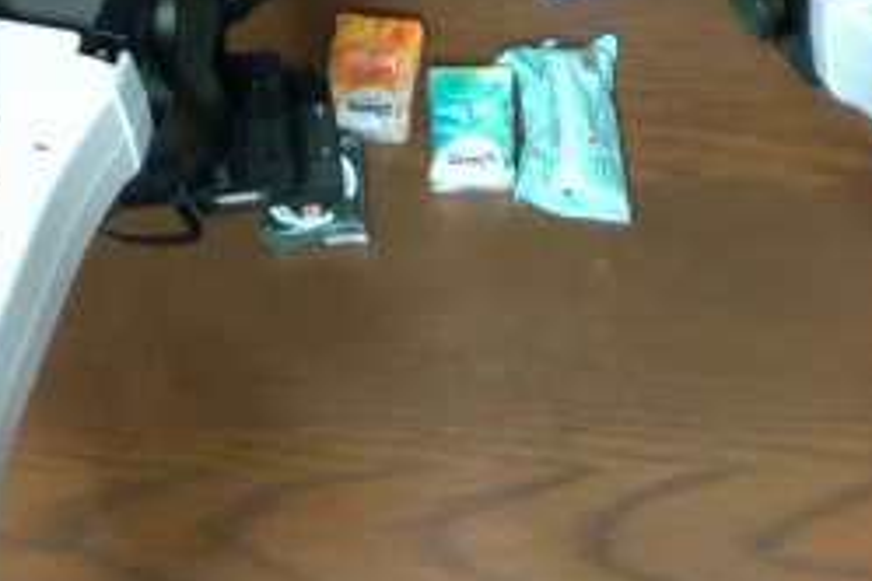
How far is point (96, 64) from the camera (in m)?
0.504
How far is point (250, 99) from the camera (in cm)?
70.7
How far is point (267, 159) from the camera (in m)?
0.701
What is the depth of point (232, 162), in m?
0.701
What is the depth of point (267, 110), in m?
0.706
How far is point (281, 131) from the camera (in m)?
0.704
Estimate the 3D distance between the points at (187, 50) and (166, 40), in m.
0.023
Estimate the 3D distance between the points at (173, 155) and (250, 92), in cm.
6.5
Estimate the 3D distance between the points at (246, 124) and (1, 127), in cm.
21.9
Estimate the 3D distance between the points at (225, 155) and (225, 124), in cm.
2.2
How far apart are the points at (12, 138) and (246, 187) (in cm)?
21.3
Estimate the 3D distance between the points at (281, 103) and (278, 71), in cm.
1.5
